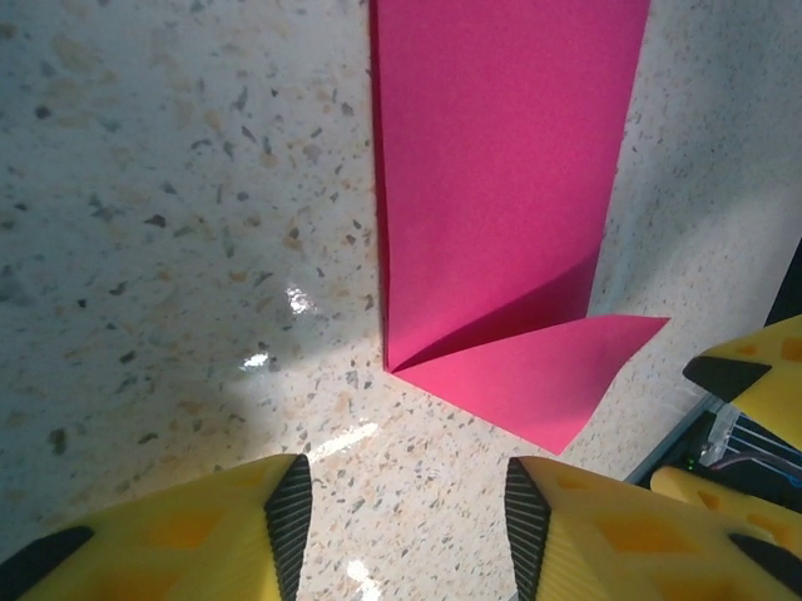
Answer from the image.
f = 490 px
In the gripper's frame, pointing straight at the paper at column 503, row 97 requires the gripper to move up.
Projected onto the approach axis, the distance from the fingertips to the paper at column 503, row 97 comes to 5.4 centimetres.
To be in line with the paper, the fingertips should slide 2.1 centimetres to the right.
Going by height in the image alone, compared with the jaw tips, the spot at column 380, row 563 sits lower.
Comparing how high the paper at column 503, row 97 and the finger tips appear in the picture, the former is higher.
